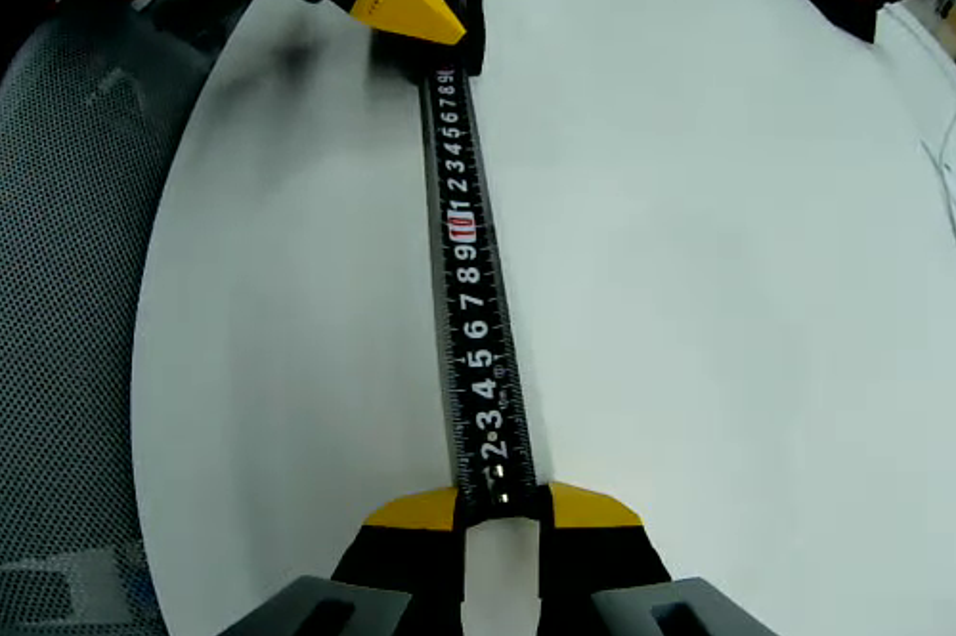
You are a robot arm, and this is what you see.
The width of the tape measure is 2 centimeters.
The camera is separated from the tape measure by 12 centimeters.
